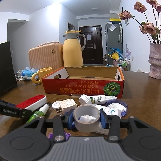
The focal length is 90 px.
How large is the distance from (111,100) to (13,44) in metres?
4.709

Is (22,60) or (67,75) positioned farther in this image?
(22,60)

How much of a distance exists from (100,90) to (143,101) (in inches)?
6.57

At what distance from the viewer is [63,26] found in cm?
290.1

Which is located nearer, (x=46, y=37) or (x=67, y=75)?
(x=67, y=75)

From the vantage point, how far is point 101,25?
4.054 m

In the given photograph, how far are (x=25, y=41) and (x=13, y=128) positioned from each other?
12.786ft

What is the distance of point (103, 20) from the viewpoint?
3.904 m

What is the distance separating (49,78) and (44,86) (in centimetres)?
5.1

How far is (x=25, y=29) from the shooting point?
284.3 cm

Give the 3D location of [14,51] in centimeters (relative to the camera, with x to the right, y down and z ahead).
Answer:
(-306.1, -141.1, 330.9)

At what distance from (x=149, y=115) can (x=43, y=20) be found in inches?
142.23

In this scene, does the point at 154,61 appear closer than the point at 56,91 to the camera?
No

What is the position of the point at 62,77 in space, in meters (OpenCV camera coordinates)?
(-0.105, -0.020, 0.519)

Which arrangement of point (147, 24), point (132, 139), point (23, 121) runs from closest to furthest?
point (132, 139) → point (23, 121) → point (147, 24)

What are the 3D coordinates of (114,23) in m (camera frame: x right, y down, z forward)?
(1.106, -1.983, 2.572)

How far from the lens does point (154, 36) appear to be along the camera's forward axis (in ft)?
1.244

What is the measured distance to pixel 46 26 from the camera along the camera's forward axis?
8.607 ft

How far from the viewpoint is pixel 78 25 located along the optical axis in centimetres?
434.9

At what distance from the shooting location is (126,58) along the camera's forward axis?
2140 mm

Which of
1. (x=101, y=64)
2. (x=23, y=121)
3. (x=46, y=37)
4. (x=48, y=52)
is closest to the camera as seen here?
(x=23, y=121)

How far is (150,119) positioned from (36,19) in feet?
12.762

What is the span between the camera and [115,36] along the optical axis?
2.672 meters
